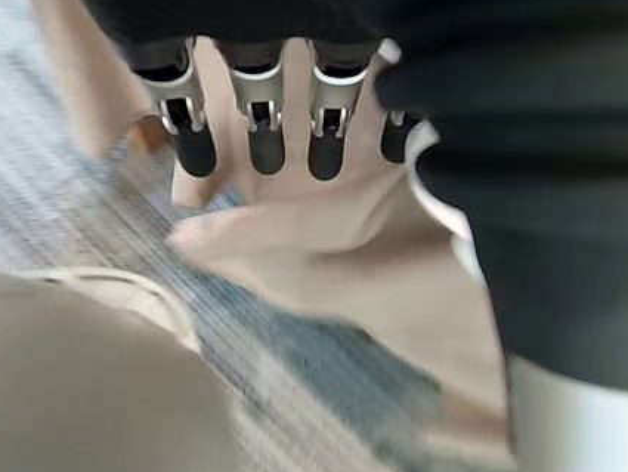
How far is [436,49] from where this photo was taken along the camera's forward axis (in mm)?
59

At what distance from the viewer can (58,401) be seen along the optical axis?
15.0 centimetres

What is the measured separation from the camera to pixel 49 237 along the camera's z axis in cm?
50.1

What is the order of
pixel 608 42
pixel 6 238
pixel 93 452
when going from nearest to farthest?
1. pixel 608 42
2. pixel 93 452
3. pixel 6 238

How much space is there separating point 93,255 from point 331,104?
456 mm

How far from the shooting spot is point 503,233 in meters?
0.064

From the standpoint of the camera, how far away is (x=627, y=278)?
59 mm

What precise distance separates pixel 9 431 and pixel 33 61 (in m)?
0.508

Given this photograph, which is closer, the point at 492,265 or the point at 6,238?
the point at 492,265

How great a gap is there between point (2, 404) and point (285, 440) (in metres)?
0.482

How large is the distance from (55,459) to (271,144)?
128mm

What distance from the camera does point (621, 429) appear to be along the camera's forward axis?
6.9 centimetres

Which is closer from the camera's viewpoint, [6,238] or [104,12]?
[104,12]

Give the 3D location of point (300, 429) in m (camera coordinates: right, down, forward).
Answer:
(-0.018, 0.242, 0.579)

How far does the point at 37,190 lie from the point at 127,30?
50.7 cm

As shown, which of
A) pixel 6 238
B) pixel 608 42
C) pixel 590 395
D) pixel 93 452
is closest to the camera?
pixel 608 42

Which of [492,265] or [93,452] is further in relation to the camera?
[93,452]

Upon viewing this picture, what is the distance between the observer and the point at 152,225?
52.8cm

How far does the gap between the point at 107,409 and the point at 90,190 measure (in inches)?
16.42

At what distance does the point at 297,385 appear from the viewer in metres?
0.578

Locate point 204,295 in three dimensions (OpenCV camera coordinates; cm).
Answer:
(-13.5, 7.2, 54.5)

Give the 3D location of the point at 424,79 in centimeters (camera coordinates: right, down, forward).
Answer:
(1.5, -2.1, 6.0)

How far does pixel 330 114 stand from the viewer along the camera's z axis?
0.156 m
